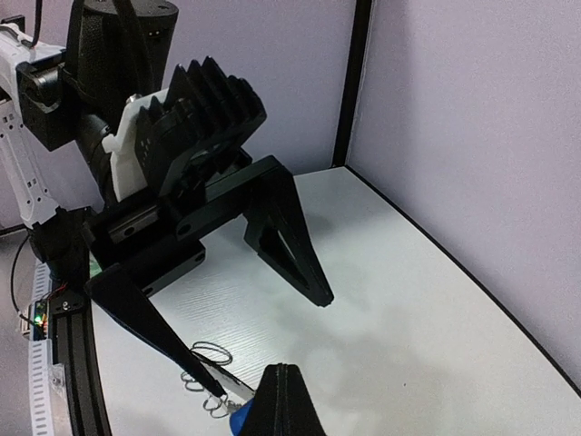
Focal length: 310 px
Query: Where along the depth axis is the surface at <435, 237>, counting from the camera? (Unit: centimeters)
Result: 68.9 cm
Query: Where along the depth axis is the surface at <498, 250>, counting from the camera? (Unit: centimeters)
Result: 52.7 cm
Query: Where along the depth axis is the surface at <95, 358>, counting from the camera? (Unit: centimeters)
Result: 38.6 cm
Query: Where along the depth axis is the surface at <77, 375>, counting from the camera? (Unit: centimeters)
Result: 35.7 cm
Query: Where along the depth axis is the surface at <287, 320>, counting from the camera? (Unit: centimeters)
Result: 48.2 cm
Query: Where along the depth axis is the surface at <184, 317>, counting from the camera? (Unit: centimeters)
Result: 46.9 cm
